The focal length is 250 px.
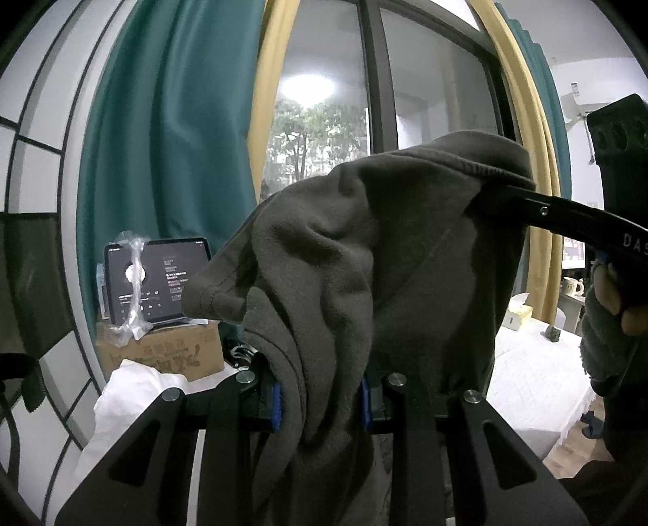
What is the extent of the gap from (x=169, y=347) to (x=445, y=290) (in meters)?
0.443

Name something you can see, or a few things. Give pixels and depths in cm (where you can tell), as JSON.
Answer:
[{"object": "cardboard box", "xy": [162, 352], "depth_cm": 36.2}, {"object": "teal curtain", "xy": [170, 142], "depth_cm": 39.0}, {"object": "window", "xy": [324, 121]}, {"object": "lit tablet", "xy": [162, 279], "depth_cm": 39.7}, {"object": "white cloth", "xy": [535, 384]}, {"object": "dark grey-brown knitted garment", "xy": [385, 263], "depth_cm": 11.5}]

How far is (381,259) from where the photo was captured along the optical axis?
0.115m

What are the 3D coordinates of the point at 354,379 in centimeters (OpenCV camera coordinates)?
(1.2, 4.0, 8.3)

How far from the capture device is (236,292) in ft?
0.370

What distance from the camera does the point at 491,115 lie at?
2.951 feet

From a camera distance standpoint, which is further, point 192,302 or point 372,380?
point 192,302

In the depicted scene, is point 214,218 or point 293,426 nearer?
point 293,426

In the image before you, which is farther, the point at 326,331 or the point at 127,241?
the point at 127,241

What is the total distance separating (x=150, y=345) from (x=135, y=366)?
5.0 centimetres

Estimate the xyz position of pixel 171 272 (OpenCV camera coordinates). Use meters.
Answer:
(-0.289, 0.009, 0.416)

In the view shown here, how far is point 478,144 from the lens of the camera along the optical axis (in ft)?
0.329

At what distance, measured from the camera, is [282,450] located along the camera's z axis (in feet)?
0.235

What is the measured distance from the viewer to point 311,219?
0.104 metres

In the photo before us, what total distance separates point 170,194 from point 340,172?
1.561ft

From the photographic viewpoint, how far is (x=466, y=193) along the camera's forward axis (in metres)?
0.103

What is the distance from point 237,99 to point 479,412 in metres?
0.547

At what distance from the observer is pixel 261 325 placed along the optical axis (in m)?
0.086
